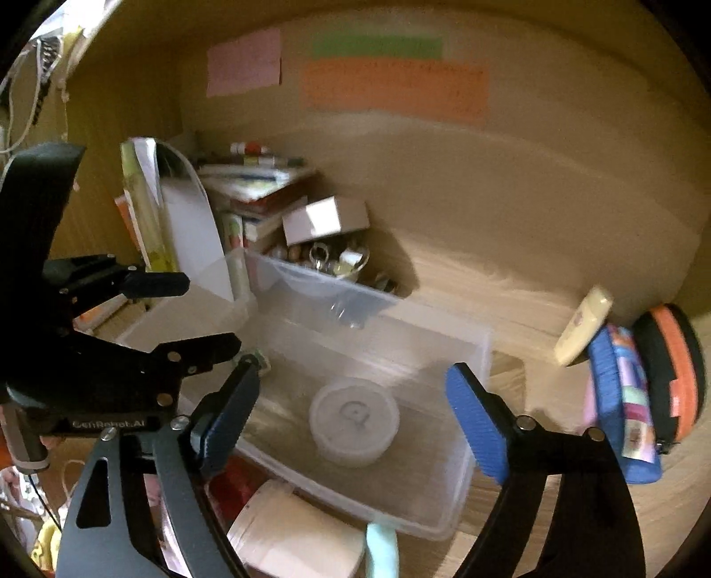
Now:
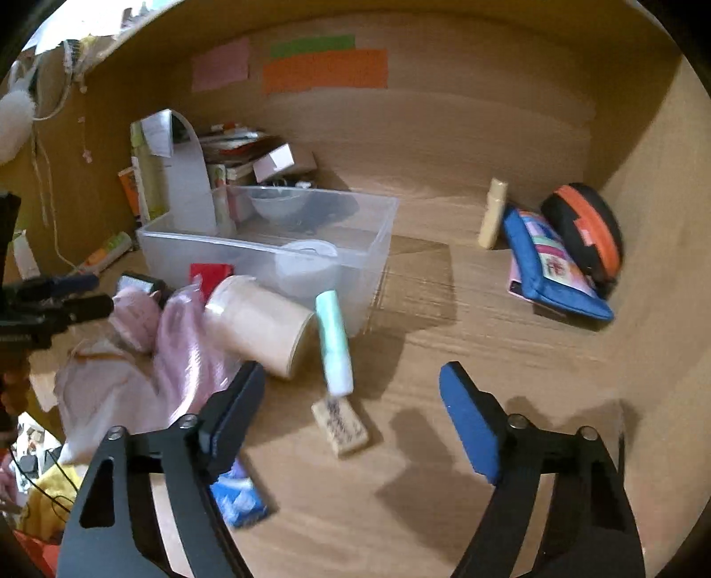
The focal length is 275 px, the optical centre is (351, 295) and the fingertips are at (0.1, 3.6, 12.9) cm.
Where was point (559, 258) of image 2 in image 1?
[641, 423]
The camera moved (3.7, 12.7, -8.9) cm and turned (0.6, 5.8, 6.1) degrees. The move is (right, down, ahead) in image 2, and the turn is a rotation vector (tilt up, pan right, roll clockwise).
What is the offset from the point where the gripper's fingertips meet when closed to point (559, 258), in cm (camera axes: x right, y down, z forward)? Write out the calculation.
Match in image 1: (641, 423)
Lens distortion: too large to triangulate
Depth ≈ 22.8 cm
Right of the camera ≈ 22.0 cm
Down from the camera ≈ -3.9 cm
Offset = (right, down, depth) - fingertips = (22.0, -3.9, 22.8) - (0.1, 3.6, 12.9) = (21.9, -7.5, 9.9) cm
Would the fingertips close on that exact spot? no
